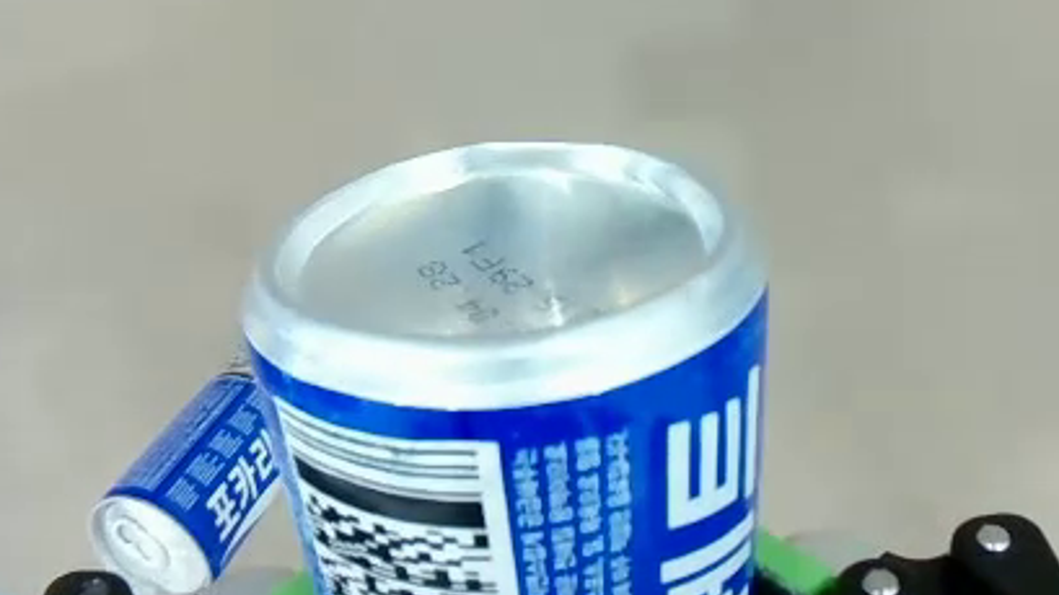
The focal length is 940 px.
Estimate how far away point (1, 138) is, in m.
0.407
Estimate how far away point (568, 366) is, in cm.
7.6
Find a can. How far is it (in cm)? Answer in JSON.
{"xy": [581, 451], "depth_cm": 7.8}
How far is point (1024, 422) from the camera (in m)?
0.363
